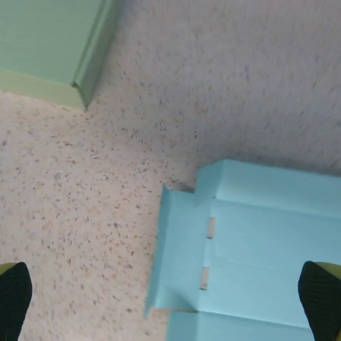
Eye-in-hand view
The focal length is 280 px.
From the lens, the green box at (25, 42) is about 24.4 centimetres away.
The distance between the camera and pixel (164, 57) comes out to 29.2 centimetres.
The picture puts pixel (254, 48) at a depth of 30.0 centimetres.
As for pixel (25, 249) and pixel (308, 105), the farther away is pixel (308, 105).
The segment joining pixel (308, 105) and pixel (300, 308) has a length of 19.5 centimetres.
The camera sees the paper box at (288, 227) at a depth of 26.1 centimetres.
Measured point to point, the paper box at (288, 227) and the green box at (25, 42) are 29.3 centimetres apart.
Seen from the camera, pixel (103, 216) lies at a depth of 25.5 centimetres.
